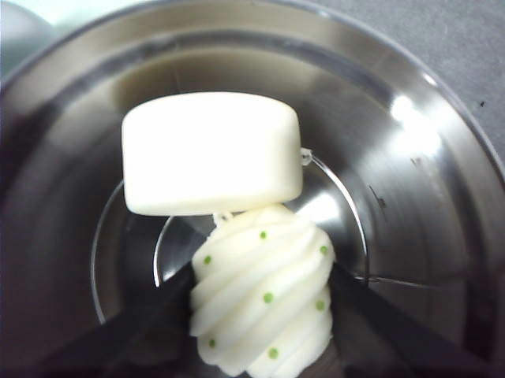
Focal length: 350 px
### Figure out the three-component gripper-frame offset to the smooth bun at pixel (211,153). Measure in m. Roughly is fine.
0.01 to the left / 0.04 up / 0.01 back

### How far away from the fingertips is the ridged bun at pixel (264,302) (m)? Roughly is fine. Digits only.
0.03

